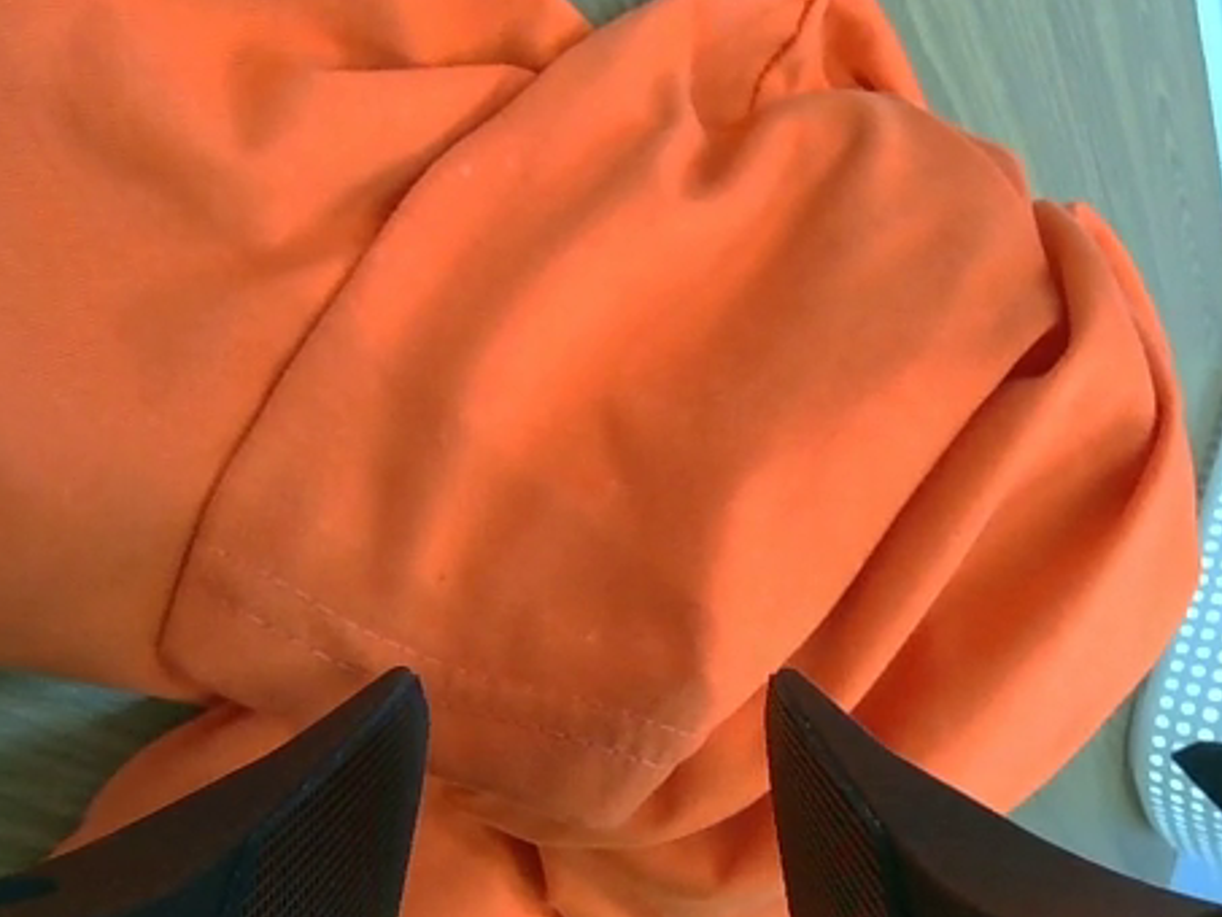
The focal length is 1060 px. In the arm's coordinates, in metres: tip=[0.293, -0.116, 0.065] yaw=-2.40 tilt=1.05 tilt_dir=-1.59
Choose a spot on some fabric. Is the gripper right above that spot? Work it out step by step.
Fabric: at (281, 311)
Where the gripper would land: (525, 665)
Offset right in the picture ≈ -0.018 m
Offset up in the picture ≈ 0.052 m
Picture right, in the arm's axes = (cos(yaw), sin(yaw)) = (cos(-2.40), sin(-2.40)) = (-0.737, -0.675)
Picture up, in the arm's axes = (-sin(yaw), cos(yaw)) = (0.675, -0.737)
Move = offset right × picture right + offset up × picture up = -0.018 × (-0.737, -0.675) + 0.052 × (0.675, -0.737) = (0.048, -0.026) m
New position = tip + move = (0.293, -0.116) + (0.048, -0.026) = (0.341, -0.142) m
Length of the move = √(0.048² + (-0.026)²) = 0.055 m
Lined up (within 0.02 m)? 0.055 ≥ 0.02, so no
